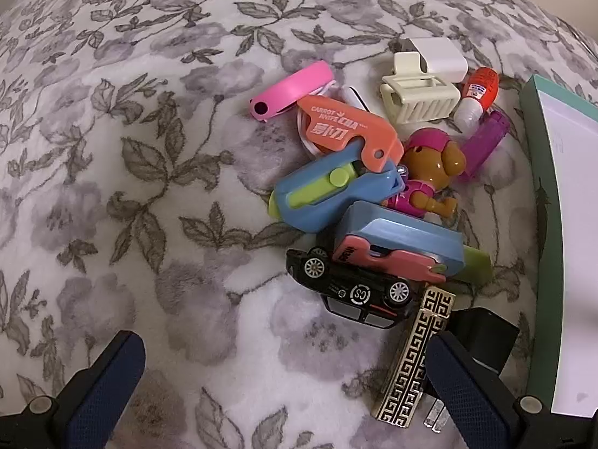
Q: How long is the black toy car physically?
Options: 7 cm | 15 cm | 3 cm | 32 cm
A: 7 cm
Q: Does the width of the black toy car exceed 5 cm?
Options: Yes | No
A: No
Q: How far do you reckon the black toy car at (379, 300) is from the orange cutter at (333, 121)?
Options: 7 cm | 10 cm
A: 10 cm
